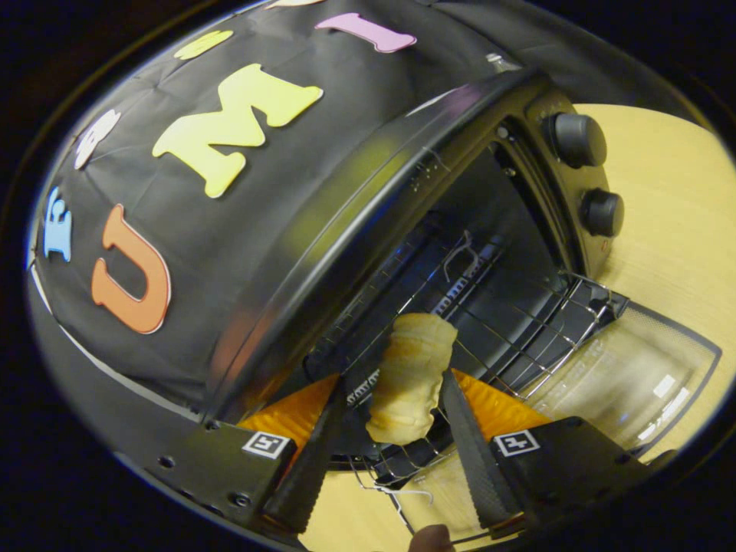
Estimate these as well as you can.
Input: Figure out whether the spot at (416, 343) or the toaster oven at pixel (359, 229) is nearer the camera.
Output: toaster oven at pixel (359, 229)
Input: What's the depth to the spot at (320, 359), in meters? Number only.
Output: 0.288
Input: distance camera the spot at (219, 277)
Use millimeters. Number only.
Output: 457
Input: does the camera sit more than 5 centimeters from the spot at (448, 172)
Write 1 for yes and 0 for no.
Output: 1
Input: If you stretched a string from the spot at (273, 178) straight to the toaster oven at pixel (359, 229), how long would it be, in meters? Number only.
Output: 0.477
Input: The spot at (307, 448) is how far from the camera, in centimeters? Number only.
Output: 6.8
